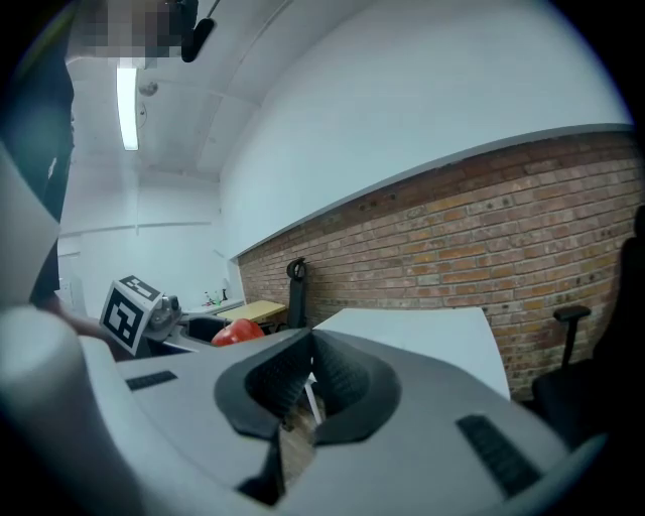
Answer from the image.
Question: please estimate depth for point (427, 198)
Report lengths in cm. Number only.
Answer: 61.9

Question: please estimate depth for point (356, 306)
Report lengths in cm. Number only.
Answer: 94.8

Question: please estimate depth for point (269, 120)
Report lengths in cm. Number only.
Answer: 111.2

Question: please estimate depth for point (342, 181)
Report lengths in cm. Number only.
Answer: 75.9

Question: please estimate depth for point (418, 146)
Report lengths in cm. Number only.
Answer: 49.5

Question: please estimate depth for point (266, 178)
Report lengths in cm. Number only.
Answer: 121.5

